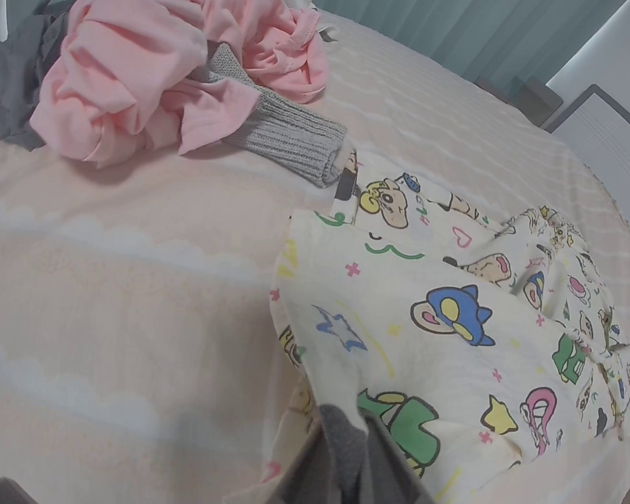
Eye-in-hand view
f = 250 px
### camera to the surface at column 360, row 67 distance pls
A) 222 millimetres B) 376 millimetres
B

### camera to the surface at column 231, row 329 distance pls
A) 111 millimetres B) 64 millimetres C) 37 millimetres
A

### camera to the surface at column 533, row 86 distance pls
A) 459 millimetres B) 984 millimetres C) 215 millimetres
B

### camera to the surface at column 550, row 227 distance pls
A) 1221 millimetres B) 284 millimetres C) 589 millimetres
B

